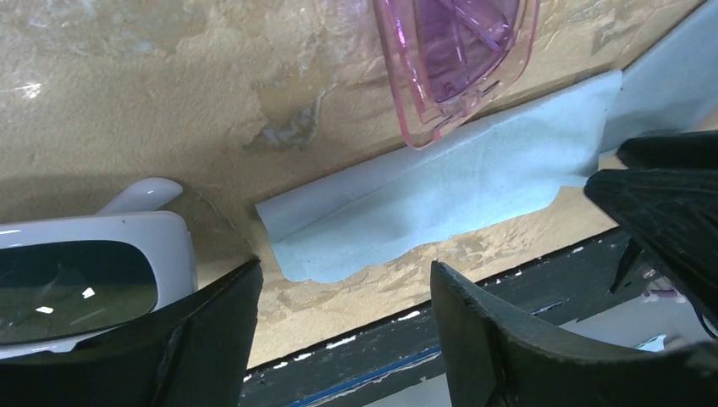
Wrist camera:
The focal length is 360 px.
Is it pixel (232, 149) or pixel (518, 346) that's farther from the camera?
Pixel (232, 149).

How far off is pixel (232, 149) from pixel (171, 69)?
1.1 inches.

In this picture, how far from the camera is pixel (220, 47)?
3.5 inches.

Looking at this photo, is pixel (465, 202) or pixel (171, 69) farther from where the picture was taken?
Pixel (465, 202).

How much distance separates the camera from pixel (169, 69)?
3.5 inches.

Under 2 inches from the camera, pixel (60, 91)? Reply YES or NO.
NO.

